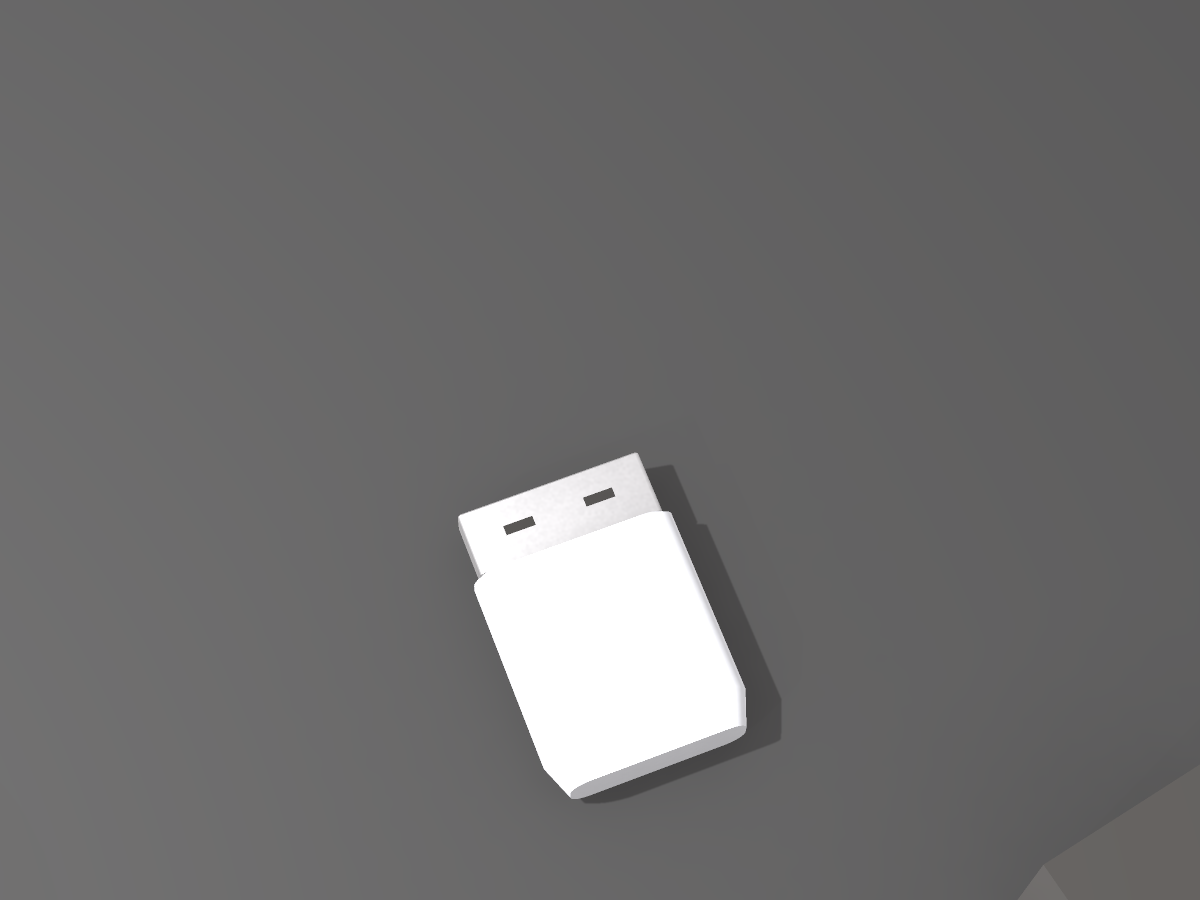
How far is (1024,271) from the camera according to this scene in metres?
0.462

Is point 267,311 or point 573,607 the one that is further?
point 267,311

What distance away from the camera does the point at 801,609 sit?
1.437ft

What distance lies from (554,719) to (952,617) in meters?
0.070

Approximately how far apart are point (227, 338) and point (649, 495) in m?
0.080

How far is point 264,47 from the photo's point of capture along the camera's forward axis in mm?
477

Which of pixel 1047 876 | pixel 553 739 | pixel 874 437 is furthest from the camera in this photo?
pixel 874 437

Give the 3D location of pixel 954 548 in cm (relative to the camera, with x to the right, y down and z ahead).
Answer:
(6.0, 1.7, 44.2)

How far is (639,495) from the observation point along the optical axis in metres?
0.436

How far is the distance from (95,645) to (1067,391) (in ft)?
0.559

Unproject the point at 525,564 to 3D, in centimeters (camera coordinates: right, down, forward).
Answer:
(-1.2, 1.9, 42.9)

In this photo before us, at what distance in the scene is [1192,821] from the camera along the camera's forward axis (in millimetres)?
380

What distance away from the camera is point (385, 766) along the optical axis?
427 millimetres

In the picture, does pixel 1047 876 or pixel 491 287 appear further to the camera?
pixel 491 287

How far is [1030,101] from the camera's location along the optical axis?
0.475 m

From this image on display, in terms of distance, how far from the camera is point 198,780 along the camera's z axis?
42.6 centimetres

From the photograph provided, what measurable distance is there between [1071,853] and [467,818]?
0.330ft

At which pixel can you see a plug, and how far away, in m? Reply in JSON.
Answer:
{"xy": [603, 627], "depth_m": 0.425}
